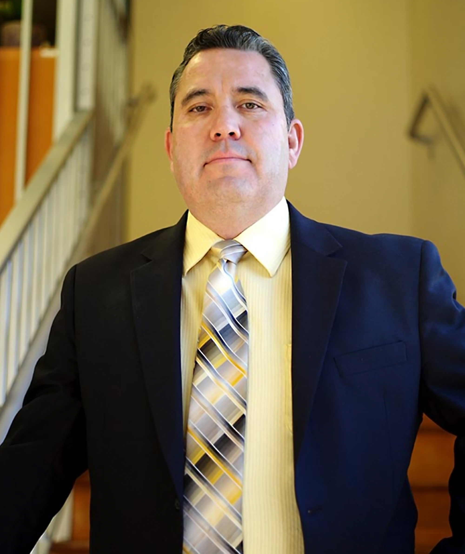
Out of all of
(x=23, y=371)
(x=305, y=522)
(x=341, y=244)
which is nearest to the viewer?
(x=305, y=522)

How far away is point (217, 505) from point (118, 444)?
189mm

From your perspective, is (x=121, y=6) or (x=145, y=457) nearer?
(x=145, y=457)

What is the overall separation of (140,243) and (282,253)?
0.28 m

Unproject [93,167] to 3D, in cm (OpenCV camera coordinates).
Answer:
(-60, -47, 312)

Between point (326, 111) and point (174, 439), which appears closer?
point (174, 439)

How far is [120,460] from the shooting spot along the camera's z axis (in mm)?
1153

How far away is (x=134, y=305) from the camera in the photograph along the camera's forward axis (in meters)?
1.24

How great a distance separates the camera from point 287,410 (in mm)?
1141

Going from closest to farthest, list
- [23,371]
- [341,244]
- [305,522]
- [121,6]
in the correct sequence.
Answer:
[305,522], [341,244], [23,371], [121,6]

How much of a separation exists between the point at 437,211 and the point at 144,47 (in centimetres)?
181

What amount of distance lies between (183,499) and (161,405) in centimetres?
14

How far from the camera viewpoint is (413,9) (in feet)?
12.5

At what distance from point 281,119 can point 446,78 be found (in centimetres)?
210

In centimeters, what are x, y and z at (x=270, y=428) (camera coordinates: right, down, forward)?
(6, 24, 113)

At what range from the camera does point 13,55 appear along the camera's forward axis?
10.9 ft

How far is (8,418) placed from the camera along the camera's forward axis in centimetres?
164

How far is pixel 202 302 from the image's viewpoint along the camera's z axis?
126 cm

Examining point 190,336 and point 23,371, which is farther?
point 23,371

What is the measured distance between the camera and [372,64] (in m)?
3.80

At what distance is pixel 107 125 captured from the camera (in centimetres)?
343

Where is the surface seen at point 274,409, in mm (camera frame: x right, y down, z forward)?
(67, 208, 1143)

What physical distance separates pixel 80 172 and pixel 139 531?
201 cm
